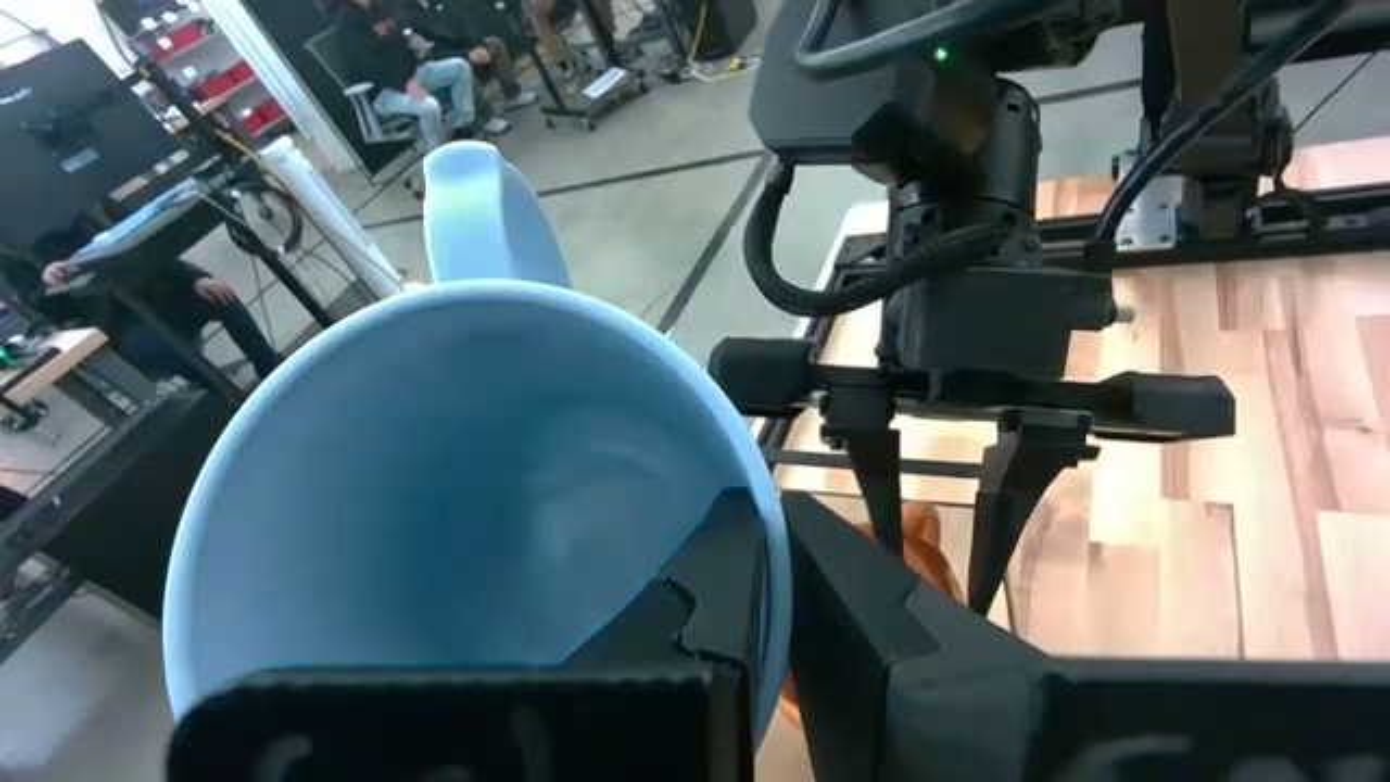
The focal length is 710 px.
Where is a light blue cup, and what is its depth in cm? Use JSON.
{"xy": [470, 468], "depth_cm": 13.9}
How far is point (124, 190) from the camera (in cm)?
262.9
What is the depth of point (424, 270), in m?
3.872
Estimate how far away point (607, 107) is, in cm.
493.7
